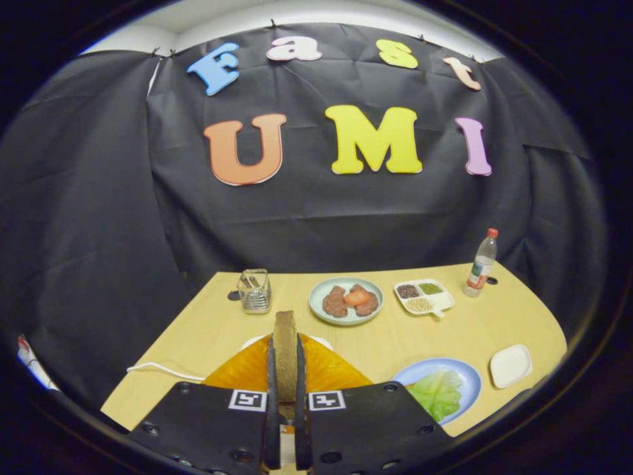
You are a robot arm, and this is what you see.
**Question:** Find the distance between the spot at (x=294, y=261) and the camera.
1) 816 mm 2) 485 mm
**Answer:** 1)

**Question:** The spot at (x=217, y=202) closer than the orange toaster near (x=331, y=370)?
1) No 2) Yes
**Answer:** 1)

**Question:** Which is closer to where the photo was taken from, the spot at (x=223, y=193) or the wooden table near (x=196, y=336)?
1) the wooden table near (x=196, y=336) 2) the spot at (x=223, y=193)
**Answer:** 1)

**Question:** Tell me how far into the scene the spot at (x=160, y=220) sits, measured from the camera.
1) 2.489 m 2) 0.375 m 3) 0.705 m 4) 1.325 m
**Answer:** 3)

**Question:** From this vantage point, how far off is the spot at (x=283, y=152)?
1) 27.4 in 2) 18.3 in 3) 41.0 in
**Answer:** 1)

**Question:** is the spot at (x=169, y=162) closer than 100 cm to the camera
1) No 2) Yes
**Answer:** 2)

